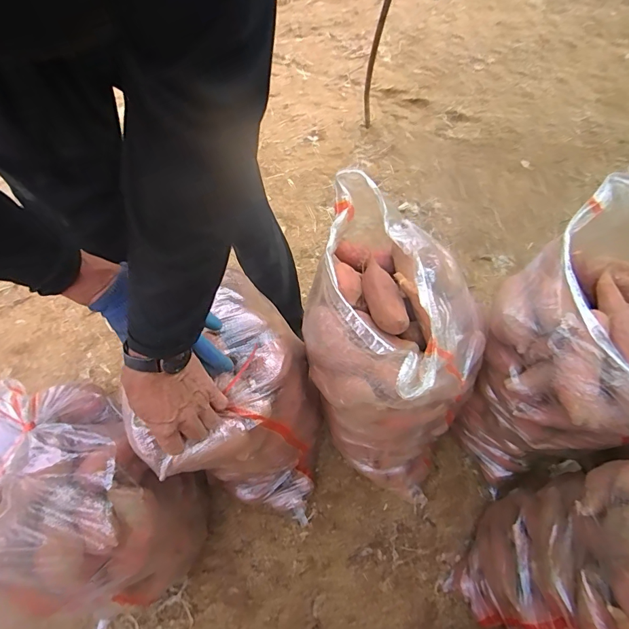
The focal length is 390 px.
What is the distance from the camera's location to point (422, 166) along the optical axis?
144.3cm

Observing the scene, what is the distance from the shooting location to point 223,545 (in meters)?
0.903

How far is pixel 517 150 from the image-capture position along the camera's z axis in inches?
56.55

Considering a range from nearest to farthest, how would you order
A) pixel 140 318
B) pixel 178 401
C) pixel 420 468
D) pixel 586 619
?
pixel 140 318 < pixel 178 401 < pixel 586 619 < pixel 420 468

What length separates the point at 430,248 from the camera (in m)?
0.611

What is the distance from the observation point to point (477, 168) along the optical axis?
1422mm

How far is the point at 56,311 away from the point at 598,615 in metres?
1.395

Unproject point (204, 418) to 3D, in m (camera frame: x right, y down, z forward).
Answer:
(-0.139, 0.132, 0.499)

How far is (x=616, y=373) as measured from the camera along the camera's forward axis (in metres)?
0.482

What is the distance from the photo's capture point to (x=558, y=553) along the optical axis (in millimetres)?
556

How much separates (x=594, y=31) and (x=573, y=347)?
2.129 meters

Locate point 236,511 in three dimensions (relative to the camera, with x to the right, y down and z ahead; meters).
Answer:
(-0.186, 0.467, 0.937)

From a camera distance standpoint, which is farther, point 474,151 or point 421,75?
point 421,75

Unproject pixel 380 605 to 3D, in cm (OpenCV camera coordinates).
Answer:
(14.0, 61.5, 83.4)

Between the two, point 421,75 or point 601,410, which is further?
point 421,75

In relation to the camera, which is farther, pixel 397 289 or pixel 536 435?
pixel 536 435

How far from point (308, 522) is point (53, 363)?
0.828 meters

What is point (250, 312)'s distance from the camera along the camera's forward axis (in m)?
0.606

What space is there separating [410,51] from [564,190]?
98.5 centimetres

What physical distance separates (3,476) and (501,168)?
157.2 centimetres

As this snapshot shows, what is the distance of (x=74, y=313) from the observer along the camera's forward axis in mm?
1192

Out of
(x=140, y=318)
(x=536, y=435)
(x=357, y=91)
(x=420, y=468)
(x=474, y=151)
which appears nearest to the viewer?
(x=140, y=318)

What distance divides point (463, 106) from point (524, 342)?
143.0 cm
